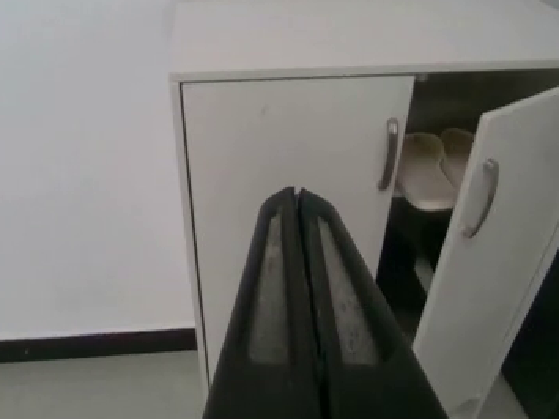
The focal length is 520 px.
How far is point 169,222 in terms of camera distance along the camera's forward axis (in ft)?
2.94

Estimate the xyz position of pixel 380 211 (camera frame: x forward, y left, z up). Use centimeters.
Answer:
(60.4, -11.6, -0.3)

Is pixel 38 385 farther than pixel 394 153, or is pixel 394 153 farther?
pixel 38 385

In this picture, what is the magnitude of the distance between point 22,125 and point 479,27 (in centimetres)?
63.4

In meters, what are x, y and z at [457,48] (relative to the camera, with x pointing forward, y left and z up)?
(0.537, -0.181, 0.164)

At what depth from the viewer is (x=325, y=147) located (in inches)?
21.22

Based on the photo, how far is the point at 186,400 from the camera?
3.260 feet

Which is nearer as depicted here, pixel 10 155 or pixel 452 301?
pixel 452 301

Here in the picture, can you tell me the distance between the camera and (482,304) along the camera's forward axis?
0.67 meters

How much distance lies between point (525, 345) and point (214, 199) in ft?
2.47

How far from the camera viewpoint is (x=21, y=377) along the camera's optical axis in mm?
1011

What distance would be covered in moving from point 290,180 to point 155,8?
12.87 inches

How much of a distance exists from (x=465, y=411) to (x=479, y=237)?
1.610 feet

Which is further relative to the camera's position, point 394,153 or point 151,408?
point 151,408

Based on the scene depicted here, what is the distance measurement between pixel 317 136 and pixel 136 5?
33.9cm

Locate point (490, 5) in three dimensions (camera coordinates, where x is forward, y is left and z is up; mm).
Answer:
(682, -271, 263)

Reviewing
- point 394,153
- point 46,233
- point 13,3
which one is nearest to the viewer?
point 394,153

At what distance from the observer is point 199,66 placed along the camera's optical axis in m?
0.47

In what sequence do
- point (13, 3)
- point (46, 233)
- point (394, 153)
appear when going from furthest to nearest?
point (46, 233)
point (13, 3)
point (394, 153)

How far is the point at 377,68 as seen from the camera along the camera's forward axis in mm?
497

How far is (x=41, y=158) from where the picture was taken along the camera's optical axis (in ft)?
2.58

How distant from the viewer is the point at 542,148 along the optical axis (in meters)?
0.54

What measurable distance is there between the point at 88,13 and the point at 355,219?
17.50 inches
